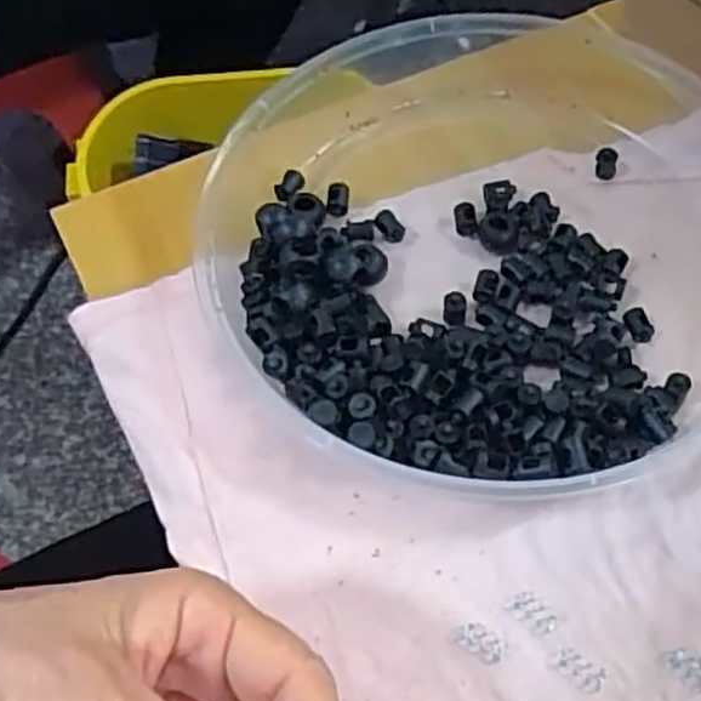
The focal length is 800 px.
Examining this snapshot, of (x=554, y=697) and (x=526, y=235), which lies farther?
(x=526, y=235)

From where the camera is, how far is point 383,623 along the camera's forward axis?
0.894ft

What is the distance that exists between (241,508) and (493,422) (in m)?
0.098

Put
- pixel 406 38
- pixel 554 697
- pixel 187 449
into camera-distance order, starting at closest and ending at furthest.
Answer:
1. pixel 554 697
2. pixel 187 449
3. pixel 406 38

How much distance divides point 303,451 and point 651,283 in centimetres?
16.8

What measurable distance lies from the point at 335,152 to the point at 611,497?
0.693 feet

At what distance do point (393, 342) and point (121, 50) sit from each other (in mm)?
569

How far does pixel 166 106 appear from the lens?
653 mm

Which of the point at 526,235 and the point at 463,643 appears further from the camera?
the point at 526,235

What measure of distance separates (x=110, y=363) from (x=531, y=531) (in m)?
0.180

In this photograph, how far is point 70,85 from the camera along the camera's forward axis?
0.778 m

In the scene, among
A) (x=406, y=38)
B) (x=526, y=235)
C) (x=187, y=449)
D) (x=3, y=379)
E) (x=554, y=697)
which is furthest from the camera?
(x=3, y=379)

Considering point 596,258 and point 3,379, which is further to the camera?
point 3,379

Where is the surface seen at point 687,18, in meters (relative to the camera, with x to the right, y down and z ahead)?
(0.166, -0.163, 0.386)

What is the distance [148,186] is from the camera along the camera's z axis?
0.394 metres

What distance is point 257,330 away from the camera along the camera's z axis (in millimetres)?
318

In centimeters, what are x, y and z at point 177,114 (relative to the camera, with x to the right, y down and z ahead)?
(-13.1, -18.3, 66.2)

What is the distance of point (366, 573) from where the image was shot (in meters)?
0.283

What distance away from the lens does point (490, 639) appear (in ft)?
0.869

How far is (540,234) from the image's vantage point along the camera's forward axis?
0.348 m

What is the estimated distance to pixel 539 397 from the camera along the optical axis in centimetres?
30.2

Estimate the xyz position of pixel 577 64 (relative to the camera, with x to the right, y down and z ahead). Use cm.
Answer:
(12.0, -14.8, 41.5)

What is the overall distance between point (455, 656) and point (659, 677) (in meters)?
0.069
